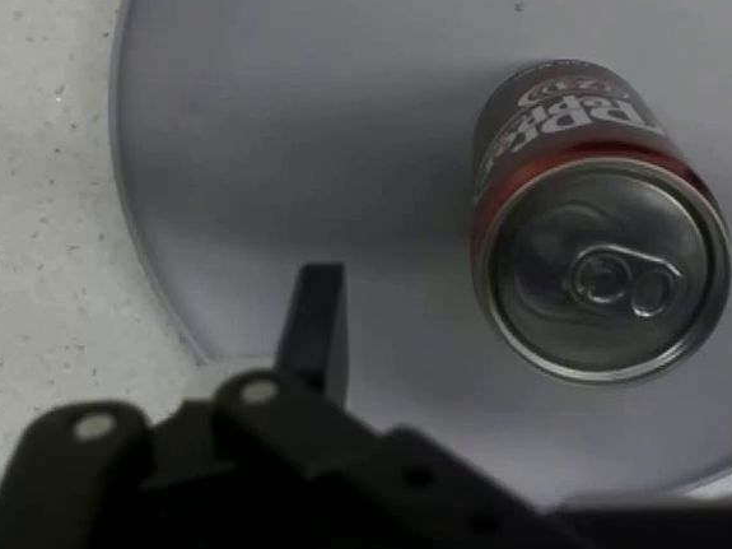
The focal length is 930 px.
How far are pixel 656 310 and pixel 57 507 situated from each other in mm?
139

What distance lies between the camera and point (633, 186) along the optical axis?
7.45 inches

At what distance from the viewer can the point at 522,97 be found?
24.8cm

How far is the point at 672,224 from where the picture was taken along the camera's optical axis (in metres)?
0.19

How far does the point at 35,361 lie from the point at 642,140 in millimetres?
247

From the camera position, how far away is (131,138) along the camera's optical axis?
0.998ft

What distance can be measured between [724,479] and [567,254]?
0.604ft

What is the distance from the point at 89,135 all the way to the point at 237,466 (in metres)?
0.23

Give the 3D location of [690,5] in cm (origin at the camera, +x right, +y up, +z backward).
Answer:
(9.9, 8.2, -27.2)

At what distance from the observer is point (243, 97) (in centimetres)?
30.0

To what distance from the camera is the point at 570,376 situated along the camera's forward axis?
0.683 feet

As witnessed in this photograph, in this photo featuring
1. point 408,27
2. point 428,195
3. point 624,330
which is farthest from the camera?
point 428,195

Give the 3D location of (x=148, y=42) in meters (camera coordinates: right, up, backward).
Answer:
(-0.068, 0.073, -0.291)

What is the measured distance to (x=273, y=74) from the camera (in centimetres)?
29.6

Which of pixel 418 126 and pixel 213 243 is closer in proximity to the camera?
pixel 418 126

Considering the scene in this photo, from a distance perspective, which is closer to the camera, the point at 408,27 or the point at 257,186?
the point at 408,27

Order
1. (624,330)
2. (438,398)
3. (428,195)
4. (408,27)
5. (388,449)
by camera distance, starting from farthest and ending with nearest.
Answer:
(438,398) → (428,195) → (408,27) → (624,330) → (388,449)

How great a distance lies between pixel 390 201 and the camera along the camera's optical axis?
309 millimetres

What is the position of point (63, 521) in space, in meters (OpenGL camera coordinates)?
(-0.029, -0.024, -0.094)

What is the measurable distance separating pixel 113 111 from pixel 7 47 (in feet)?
0.15

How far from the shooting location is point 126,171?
0.31m

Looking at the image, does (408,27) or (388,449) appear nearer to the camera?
(388,449)
